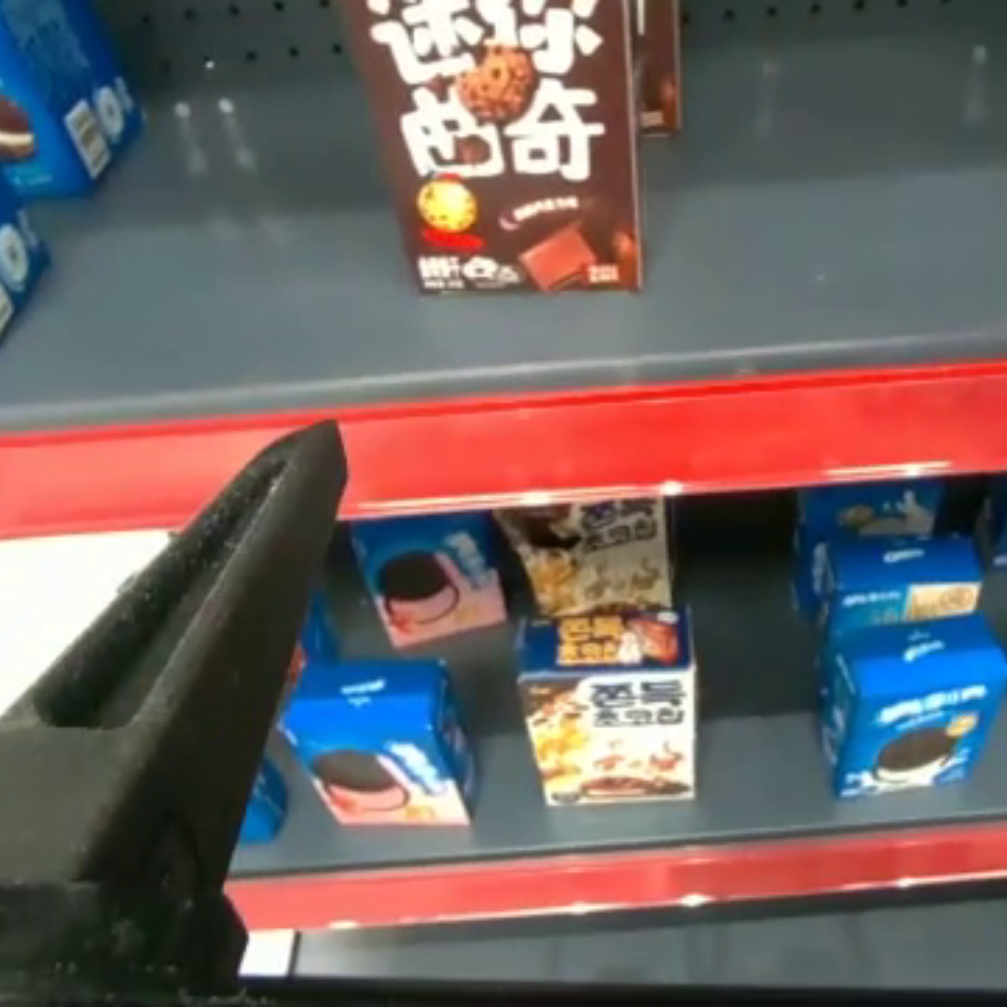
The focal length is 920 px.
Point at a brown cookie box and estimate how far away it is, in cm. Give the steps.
Pixel: (499, 82)
Edge pixels: (381, 147), (635, 143)
Apparent size = √((635 - 381)² + (147 - 143)²) = 254 px
Real size ≈ 8.9 cm
Distance = focal length × real size / apparent size = 920 × 8.9 / 254 = 32.2 cm
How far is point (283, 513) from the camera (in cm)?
10.6
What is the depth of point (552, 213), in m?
0.336
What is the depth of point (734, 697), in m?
0.713
